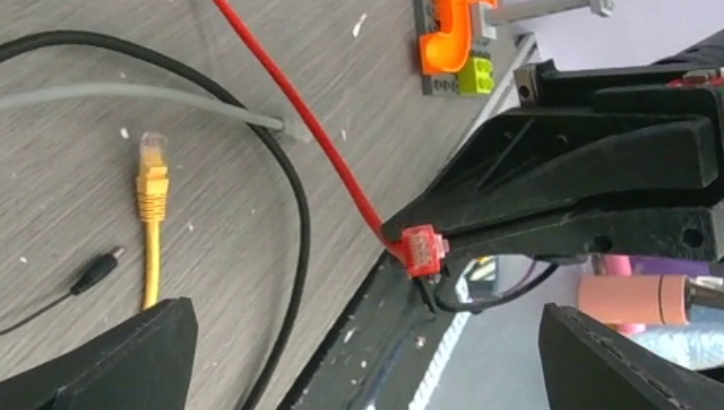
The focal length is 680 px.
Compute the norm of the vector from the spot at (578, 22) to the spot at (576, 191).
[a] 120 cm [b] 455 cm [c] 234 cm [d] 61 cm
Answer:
[d] 61 cm
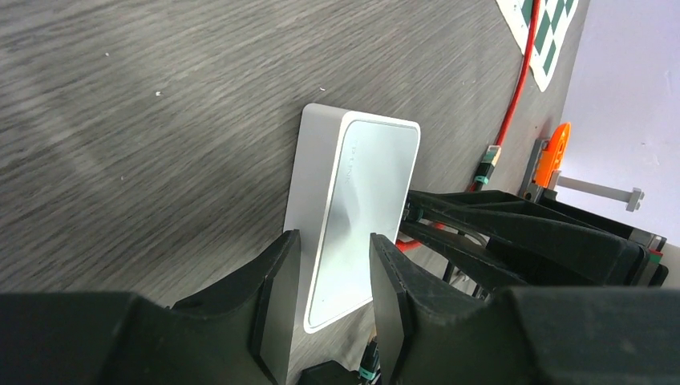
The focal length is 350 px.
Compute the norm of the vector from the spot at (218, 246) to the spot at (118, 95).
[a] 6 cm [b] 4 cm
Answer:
[a] 6 cm
